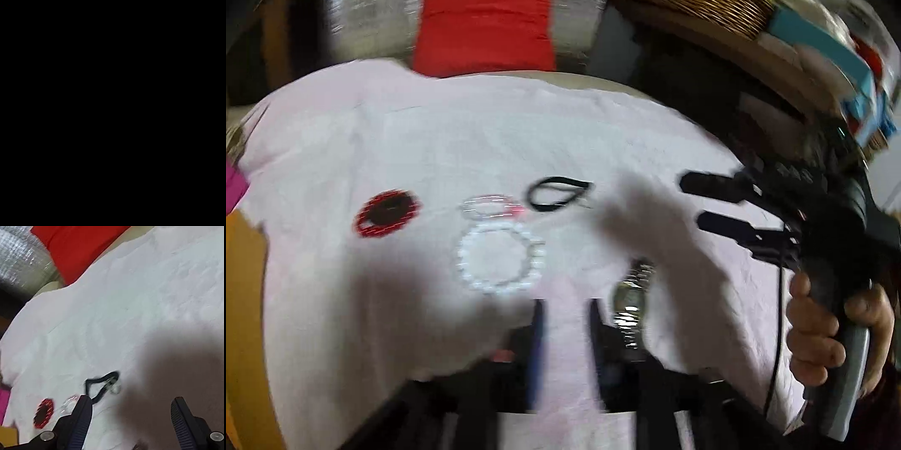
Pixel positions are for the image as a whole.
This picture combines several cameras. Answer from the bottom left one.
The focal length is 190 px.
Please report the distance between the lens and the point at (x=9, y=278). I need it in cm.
95.1 centimetres

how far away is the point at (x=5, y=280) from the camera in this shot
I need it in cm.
95.2 centimetres

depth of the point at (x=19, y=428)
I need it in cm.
41.1 centimetres

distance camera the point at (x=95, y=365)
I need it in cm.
26.7 centimetres

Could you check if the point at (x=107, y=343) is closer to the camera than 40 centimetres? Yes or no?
Yes

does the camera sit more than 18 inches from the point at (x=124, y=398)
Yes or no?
No

